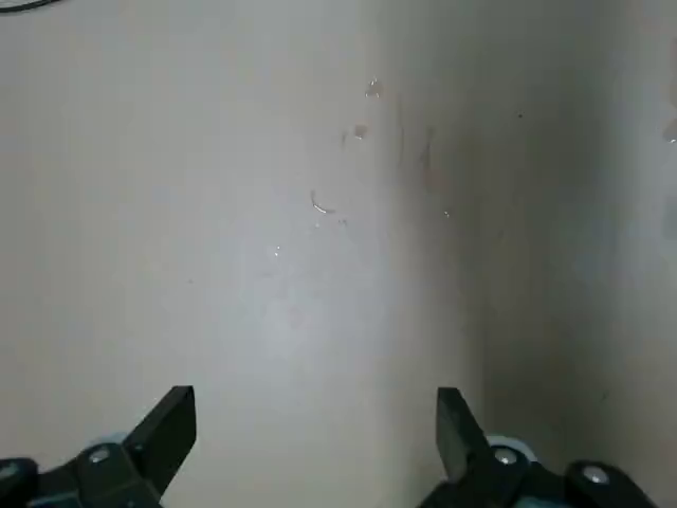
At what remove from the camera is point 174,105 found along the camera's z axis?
0.51 m

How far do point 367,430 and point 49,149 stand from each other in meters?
0.58

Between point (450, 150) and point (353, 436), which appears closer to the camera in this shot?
point (450, 150)

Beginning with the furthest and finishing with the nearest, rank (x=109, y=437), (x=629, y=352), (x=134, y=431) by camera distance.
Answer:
(x=109, y=437) > (x=629, y=352) > (x=134, y=431)

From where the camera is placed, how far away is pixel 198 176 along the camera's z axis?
0.53 meters

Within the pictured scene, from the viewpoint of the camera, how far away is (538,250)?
522 mm

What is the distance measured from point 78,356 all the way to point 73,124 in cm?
32.5

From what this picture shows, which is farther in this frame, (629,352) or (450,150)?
(629,352)

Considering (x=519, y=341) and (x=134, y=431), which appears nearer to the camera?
(x=134, y=431)

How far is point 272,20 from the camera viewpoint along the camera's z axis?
0.49 metres

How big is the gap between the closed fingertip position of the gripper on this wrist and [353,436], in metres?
0.48

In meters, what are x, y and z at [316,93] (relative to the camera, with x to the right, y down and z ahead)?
(-0.029, -0.203, 0.500)

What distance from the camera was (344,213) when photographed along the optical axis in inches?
20.80

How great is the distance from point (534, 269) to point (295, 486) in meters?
0.47

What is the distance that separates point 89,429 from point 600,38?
0.86 meters

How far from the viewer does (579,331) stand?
542 mm

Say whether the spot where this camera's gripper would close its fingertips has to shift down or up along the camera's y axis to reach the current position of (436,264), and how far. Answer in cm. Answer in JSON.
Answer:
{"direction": "up", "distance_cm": 4.5}

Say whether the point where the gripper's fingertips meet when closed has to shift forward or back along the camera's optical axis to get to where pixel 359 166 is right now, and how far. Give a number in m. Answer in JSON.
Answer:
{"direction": "forward", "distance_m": 0.358}

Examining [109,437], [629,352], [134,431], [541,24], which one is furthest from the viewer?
[109,437]

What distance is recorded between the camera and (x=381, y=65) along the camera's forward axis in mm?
488

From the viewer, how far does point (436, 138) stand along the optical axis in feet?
1.64

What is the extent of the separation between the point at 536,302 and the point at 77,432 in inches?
27.37

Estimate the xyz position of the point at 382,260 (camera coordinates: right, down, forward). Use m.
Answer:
(0.055, 0.001, 0.538)

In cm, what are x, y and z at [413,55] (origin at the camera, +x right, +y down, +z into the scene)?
(8.6, -24.2, 48.4)

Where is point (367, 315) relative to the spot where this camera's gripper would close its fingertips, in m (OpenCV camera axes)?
(0.045, 0.025, 0.399)

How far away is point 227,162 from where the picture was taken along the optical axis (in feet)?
1.72

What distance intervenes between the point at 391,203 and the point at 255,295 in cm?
22.0
